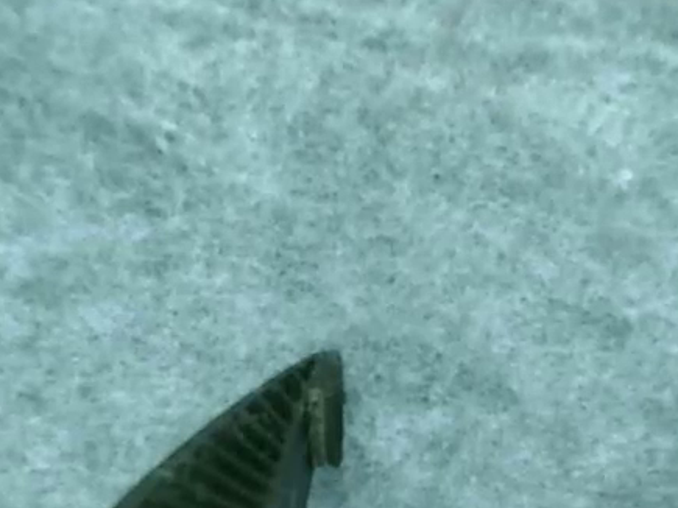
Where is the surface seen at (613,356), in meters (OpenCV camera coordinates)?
(0.046, 0.017, 0.116)

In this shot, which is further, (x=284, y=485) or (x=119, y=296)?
(x=119, y=296)

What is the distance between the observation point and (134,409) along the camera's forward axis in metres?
0.125

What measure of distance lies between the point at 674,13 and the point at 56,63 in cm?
9.7

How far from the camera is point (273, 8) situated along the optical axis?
0.363 ft

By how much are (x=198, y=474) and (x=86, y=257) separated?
0.152 ft

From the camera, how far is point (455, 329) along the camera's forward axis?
11.7 centimetres

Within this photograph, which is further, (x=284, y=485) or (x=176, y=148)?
(x=176, y=148)

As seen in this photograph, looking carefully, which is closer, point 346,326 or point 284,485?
point 284,485

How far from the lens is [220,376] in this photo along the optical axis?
0.123m

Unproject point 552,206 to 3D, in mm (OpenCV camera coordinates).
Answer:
(35, -8, 112)

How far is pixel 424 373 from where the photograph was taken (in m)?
0.119

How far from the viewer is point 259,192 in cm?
11.6

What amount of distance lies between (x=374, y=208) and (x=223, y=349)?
3.5cm

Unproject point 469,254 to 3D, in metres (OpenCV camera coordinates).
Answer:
(0.022, 0.000, 0.115)

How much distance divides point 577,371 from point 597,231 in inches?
0.95

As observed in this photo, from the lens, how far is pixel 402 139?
112mm

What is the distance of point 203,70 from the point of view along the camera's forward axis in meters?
0.114

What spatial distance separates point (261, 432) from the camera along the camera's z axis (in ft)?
0.327

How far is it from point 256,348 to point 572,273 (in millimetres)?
55
